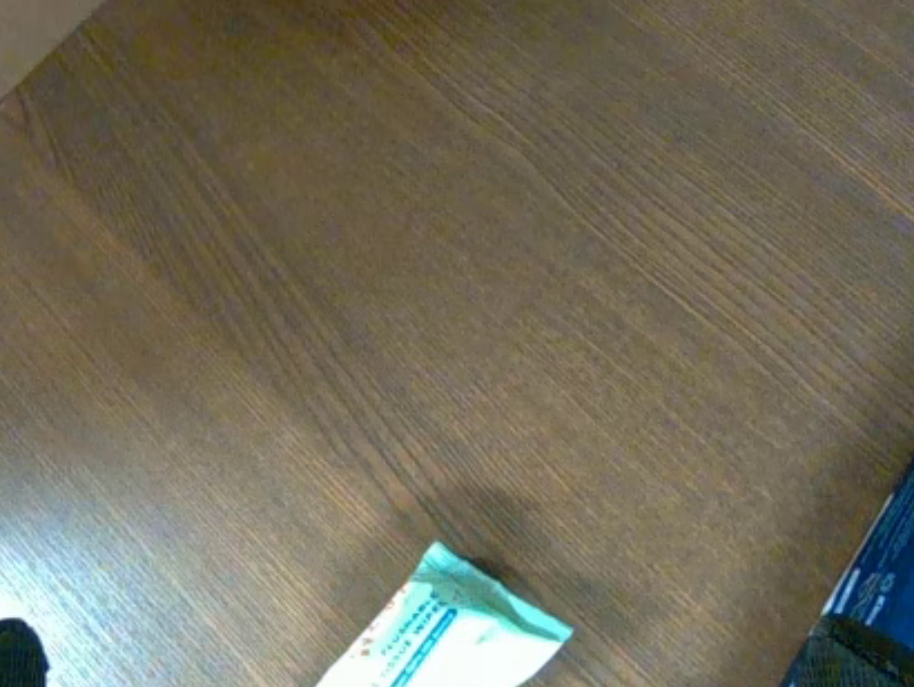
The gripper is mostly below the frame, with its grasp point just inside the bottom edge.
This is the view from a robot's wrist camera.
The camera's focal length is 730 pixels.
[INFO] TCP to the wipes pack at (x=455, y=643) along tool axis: 15 cm
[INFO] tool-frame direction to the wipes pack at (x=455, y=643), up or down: down
